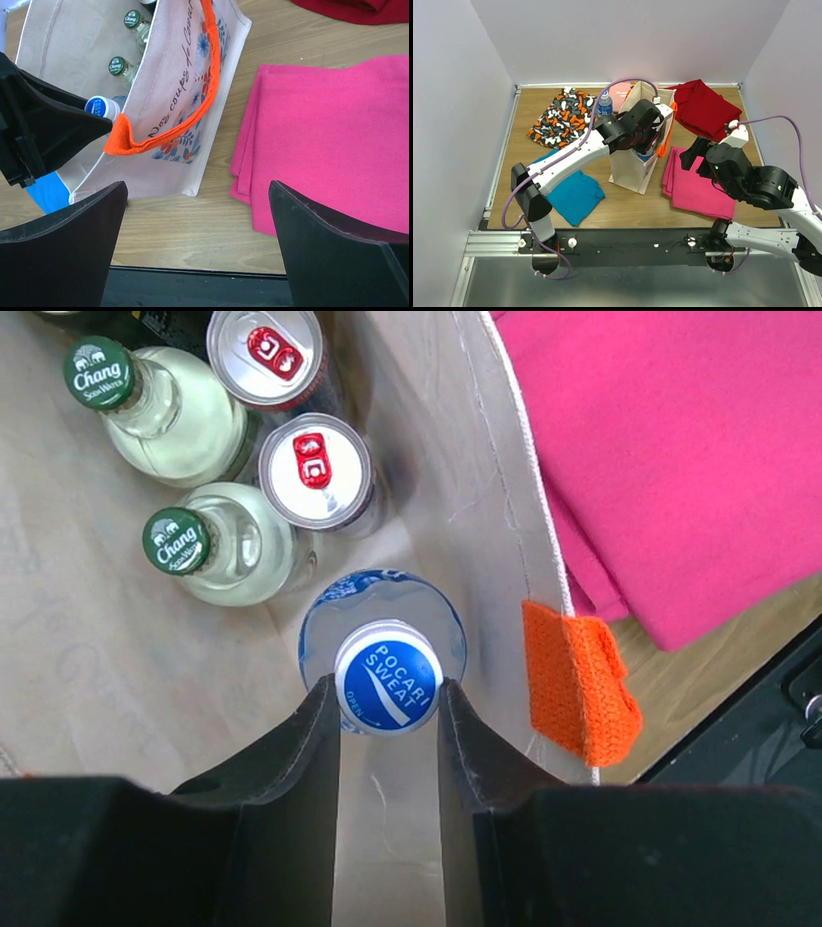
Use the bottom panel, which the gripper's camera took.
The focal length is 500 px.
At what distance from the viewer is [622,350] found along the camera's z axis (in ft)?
1.04

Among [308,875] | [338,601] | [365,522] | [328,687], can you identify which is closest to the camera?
[308,875]

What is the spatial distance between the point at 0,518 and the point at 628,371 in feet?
1.13

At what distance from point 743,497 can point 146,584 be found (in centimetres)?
36.7

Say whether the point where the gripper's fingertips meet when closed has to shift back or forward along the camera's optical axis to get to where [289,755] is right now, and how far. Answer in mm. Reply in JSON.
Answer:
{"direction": "back", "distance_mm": 61}

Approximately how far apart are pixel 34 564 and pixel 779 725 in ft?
1.58

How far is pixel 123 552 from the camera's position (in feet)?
0.82

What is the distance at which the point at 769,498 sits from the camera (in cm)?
32.9

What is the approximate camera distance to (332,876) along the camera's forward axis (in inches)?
4.12

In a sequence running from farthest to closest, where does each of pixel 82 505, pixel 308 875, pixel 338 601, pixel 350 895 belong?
1. pixel 82 505
2. pixel 338 601
3. pixel 350 895
4. pixel 308 875

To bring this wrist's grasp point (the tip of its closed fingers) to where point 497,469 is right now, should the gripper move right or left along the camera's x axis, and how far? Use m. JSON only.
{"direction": "right", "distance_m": 0.028}

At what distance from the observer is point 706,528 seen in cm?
32.9

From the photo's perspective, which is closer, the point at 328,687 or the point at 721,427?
the point at 328,687

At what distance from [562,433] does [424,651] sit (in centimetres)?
23.9

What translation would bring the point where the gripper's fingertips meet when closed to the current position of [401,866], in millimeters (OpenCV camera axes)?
(2, 58, 9)

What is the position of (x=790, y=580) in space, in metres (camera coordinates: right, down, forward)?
(0.258, -0.031, 0.341)

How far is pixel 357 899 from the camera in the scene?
150 mm

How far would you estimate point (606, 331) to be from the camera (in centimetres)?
31.6

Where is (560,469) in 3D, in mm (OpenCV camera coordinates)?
(93, -99, 319)

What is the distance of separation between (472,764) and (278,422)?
0.22 meters

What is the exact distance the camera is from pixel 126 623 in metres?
0.23

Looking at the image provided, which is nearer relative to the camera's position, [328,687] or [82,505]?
[328,687]

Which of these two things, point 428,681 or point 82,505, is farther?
point 82,505

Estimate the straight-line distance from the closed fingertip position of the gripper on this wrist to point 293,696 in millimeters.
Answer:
226

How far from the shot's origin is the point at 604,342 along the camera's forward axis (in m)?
0.32

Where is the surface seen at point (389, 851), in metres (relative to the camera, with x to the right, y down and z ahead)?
(-0.008, 0.075, 0.166)
